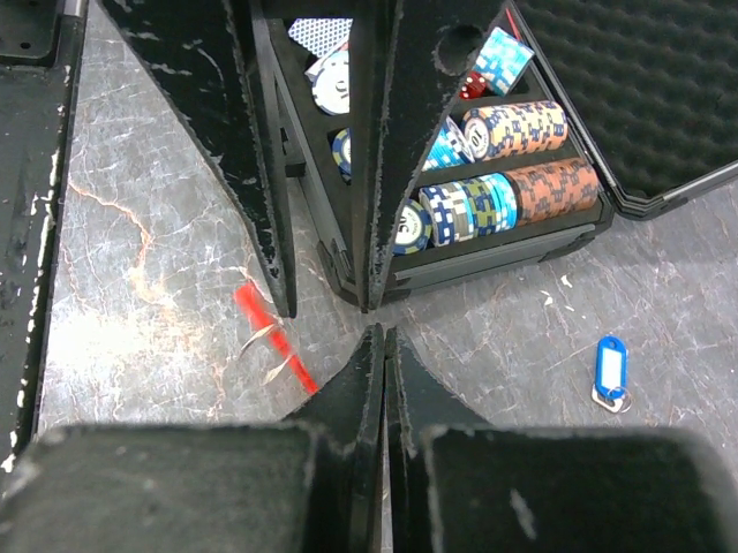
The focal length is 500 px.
How much farther off is the black case at (584, 237) than the spot at (416, 112)?
25.9 cm
How much farther off is the spot at (632, 96) than the spot at (547, 175)?
5.2 cm
How much farther off is the spot at (296, 93) than the spot at (25, 433)?
5.1 cm
Depth to the spot at (301, 375), please.
31.2 cm
20 cm — is the spot at (50, 252) closer than that to the camera? Answer yes or no.
no
